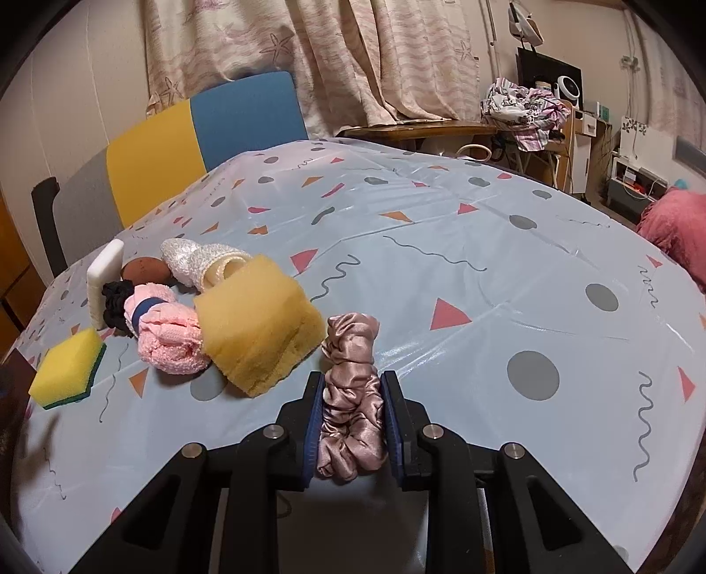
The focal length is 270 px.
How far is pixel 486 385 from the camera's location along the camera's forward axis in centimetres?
11.6

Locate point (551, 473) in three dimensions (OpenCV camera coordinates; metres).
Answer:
(0.085, 0.070, 0.075)

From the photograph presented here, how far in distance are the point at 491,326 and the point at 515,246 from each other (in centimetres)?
10.5

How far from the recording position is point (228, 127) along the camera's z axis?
27.65 inches

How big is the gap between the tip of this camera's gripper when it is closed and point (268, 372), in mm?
43

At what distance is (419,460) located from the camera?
65mm

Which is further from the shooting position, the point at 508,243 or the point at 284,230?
the point at 284,230

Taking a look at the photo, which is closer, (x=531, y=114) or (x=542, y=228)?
(x=542, y=228)

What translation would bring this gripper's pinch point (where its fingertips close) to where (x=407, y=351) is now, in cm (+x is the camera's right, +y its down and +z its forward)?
(2.9, -1.4, 1.1)

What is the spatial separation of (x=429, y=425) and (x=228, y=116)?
102.1 centimetres

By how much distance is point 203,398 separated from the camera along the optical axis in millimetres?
138

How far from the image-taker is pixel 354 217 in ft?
0.87

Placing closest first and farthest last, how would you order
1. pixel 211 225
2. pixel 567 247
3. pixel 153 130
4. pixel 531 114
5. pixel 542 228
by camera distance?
pixel 567 247
pixel 542 228
pixel 211 225
pixel 153 130
pixel 531 114

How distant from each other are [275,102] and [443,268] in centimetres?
93.3

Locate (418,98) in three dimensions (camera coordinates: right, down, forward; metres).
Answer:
(0.291, -0.904, 0.886)

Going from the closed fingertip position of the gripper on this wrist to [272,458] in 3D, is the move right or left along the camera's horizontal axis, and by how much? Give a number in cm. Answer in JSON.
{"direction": "left", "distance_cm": 2.3}

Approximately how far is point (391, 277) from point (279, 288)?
3.34 inches

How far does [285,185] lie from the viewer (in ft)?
1.24

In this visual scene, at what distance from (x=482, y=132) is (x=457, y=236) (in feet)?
2.97

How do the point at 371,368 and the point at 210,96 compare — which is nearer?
the point at 371,368

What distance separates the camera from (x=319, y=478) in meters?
0.10

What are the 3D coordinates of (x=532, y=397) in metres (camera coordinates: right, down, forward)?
(0.088, 0.043, 0.105)

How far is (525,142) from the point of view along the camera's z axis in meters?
0.98

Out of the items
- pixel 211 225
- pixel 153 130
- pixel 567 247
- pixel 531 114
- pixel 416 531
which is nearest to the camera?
pixel 416 531

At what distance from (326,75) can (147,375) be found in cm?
112.9

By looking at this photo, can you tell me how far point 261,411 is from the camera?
12.6cm

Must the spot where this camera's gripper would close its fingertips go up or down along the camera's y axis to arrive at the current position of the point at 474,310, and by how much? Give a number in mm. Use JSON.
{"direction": "up", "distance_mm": 36}
